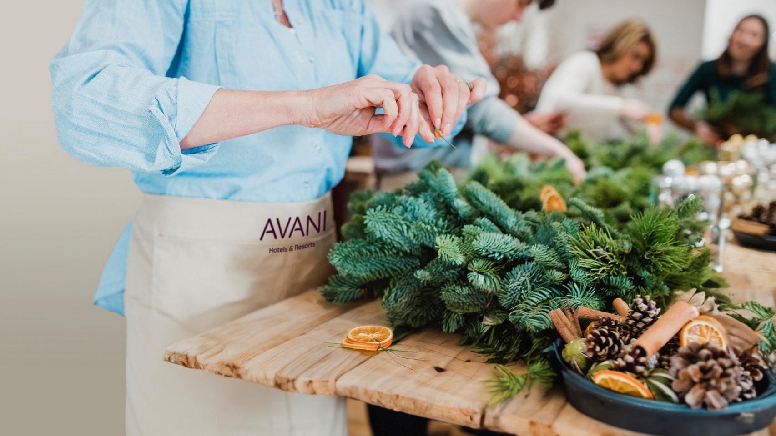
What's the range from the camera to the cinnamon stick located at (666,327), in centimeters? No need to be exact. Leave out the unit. 87
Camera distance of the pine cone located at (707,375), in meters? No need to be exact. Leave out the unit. 0.80
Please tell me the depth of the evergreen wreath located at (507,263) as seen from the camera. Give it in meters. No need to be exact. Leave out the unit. 1.04
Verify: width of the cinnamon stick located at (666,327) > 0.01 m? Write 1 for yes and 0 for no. 1
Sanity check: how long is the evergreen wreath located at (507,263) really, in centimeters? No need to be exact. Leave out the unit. 45
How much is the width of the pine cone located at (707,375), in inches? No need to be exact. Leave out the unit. 3
